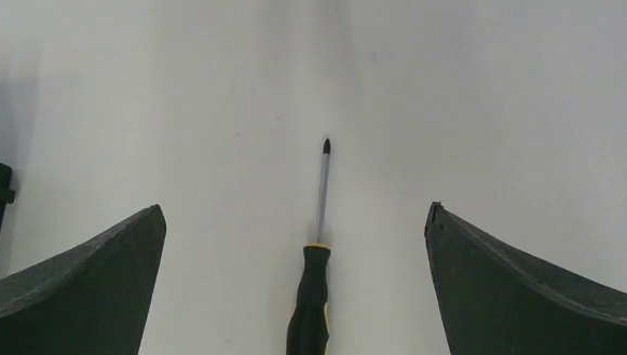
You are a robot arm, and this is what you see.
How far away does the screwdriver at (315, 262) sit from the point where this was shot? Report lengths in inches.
11.4 in

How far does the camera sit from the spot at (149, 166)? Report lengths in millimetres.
339 mm

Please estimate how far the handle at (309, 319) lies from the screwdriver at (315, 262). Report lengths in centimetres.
3.4 cm

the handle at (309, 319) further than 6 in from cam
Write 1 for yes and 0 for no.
1

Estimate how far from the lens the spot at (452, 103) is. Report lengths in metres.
0.321 m

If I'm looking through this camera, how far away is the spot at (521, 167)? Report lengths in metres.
0.303 m

